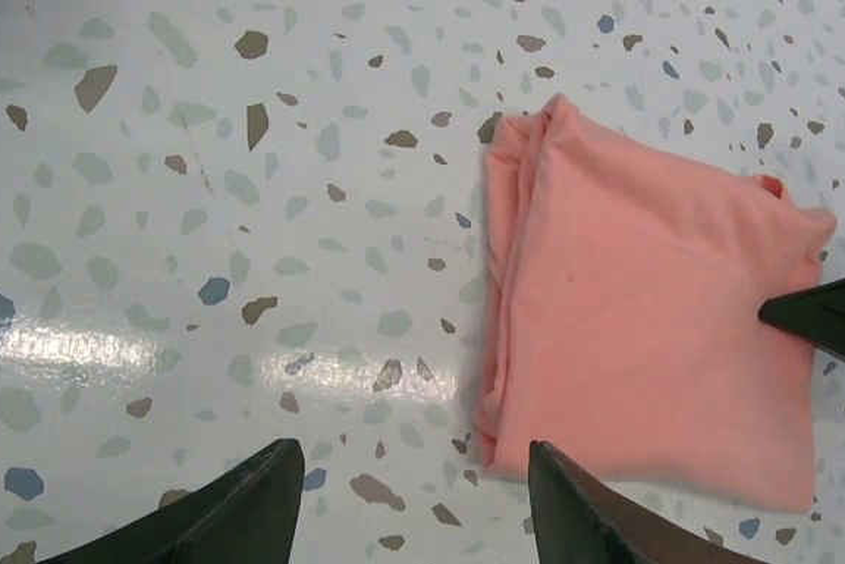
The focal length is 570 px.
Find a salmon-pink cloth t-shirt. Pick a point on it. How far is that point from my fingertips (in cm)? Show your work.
Where the fingertips would meet: at (413, 452), depth ≈ 14.8 cm
Salmon-pink cloth t-shirt: at (635, 257), depth ≈ 33.9 cm
Forward = object depth - fingertip depth = 33.9 - 14.8 = 19.1 cm
Right of the fingertips ≈ 12.2 cm
Down from the fingertips ≈ -8.3 cm
Total distance = √(forward² + right² + down²) = √(19.1² + 12.2² + (-8.3)²) = 24.1 cm
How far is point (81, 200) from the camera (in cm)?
26.2
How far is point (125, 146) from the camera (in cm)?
27.2
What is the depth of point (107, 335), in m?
0.258
